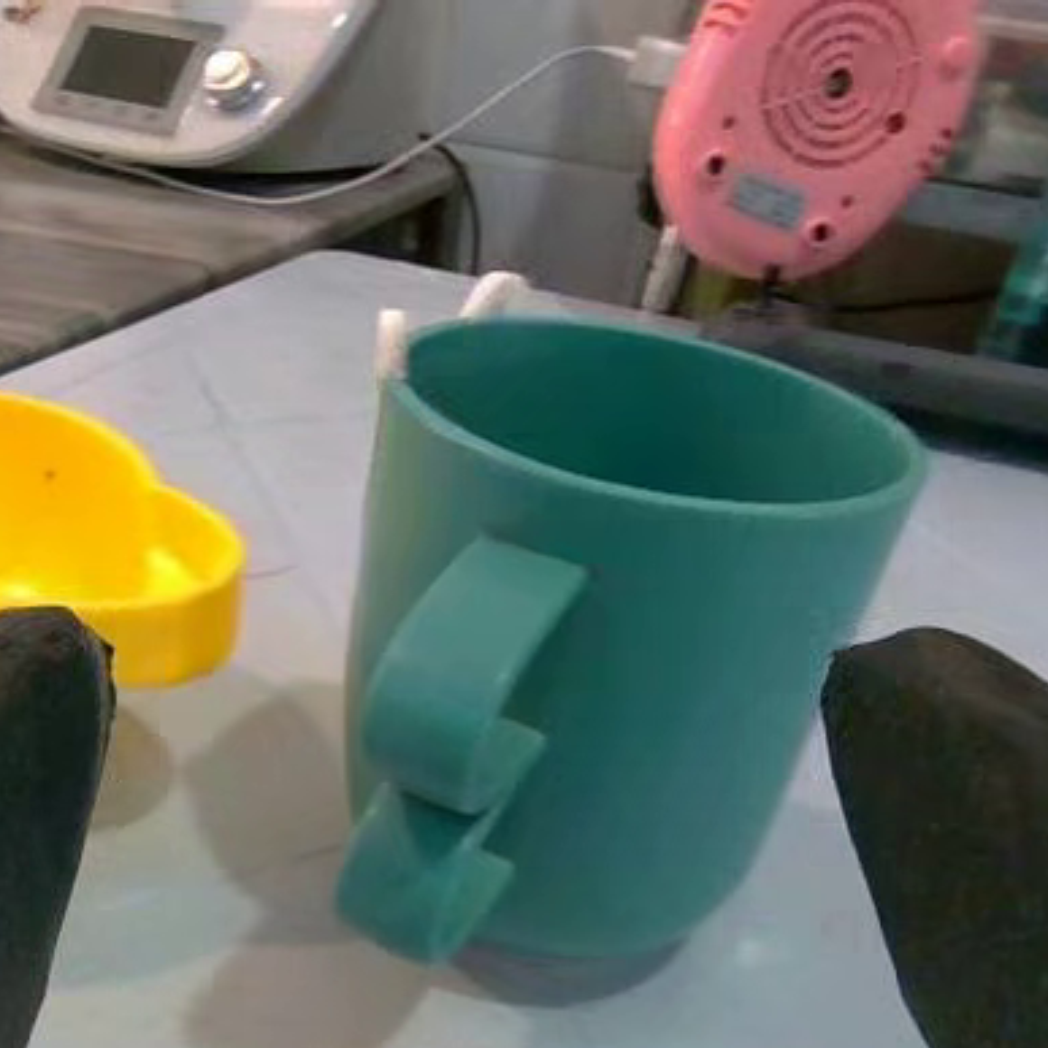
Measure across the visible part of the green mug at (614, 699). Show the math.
Actual size ≈ 11.6 cm
Edges: (576, 961), (668, 336)
Apparent size = √((668 − 576)² + (961 − 336)²) = 632 px
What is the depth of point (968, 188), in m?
0.554
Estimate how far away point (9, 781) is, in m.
0.077
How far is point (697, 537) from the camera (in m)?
0.139
